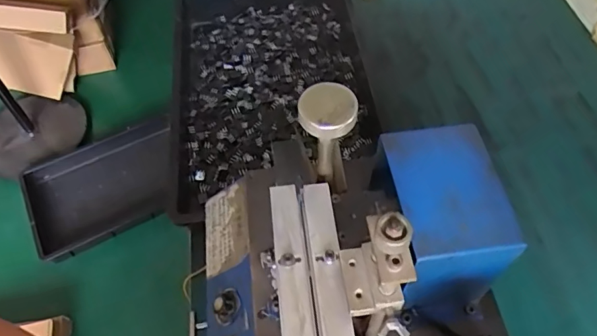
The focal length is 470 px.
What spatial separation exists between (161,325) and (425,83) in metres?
1.038

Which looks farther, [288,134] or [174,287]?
[174,287]

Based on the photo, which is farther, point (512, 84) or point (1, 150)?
point (1, 150)

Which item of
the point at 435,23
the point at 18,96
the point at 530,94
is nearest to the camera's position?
the point at 530,94

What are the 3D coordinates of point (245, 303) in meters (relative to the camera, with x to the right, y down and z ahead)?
(-0.060, 0.151, 0.527)

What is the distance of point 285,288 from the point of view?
1.296ft

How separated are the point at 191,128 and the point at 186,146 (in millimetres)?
38

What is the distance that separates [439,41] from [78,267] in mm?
1260

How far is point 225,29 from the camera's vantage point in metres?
1.049

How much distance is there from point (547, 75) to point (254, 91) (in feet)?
2.023

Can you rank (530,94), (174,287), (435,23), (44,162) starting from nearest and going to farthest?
(530,94) < (435,23) < (174,287) < (44,162)

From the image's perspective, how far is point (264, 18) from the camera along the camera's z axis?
102.6 centimetres

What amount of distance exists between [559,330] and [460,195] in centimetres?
40.9

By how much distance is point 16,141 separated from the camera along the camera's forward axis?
1.738 m

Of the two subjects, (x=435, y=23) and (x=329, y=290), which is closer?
(x=329, y=290)

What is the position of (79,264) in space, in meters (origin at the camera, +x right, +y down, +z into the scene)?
(-0.699, 0.307, 1.501)

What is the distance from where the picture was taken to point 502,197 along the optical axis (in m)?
0.429

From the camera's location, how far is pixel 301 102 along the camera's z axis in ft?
1.277

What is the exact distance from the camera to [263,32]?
995 mm

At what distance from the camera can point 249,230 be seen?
1.855ft

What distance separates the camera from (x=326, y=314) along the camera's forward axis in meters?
0.376

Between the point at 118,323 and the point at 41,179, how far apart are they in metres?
0.618

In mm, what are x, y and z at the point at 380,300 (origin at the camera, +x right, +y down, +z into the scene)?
(61, 98, 352)
